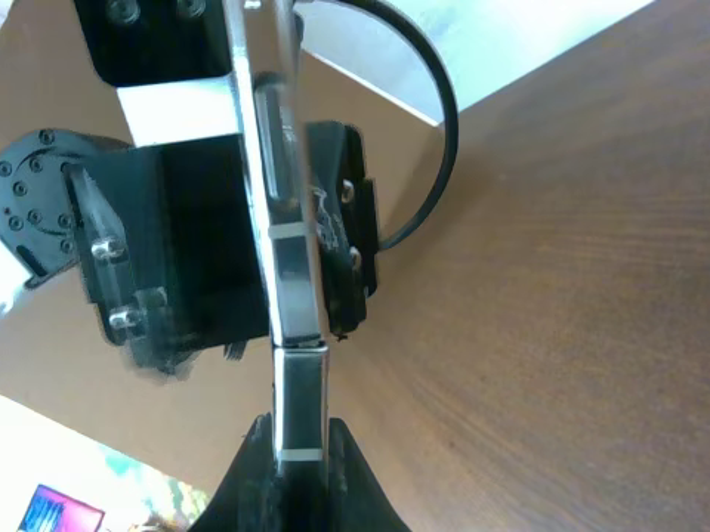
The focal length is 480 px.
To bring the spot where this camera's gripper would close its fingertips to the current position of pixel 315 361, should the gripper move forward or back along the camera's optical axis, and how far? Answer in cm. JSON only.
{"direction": "back", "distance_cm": 2.8}

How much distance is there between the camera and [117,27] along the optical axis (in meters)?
0.133

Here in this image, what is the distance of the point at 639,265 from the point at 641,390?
0.080m

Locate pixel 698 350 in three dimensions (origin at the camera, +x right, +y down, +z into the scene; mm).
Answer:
(162, 40, 241)

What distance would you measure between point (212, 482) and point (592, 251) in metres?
0.793

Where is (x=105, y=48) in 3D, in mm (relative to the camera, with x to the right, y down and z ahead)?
(-73, -64, 134)

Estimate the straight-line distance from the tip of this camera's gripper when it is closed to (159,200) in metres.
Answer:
0.072

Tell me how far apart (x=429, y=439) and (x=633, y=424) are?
0.188 metres

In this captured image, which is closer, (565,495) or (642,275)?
(565,495)

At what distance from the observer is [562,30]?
50.7 centimetres

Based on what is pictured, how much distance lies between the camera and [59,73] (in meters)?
0.758

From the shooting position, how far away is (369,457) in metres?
0.492

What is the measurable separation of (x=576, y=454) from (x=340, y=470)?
0.247 metres

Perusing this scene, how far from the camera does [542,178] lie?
0.450m

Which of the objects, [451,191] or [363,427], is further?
[451,191]

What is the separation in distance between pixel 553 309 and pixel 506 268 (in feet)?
0.286

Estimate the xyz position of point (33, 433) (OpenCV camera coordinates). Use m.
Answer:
(-1.353, 0.708, 1.896)

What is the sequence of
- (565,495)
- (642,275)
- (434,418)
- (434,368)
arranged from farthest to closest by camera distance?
(434,368), (434,418), (642,275), (565,495)

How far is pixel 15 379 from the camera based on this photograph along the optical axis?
0.782 metres

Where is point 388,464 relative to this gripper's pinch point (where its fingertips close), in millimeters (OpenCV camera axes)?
(38, 150, 355)

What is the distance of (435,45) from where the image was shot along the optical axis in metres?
0.633

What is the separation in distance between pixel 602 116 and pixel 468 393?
0.831 ft

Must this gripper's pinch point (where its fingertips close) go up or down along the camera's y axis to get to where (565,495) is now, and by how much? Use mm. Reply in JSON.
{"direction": "down", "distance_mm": 89}

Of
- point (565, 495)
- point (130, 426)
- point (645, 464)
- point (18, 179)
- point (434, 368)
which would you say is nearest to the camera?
point (18, 179)

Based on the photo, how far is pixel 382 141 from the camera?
3.010 feet

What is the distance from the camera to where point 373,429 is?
51.5cm

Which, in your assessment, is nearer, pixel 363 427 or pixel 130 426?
pixel 363 427
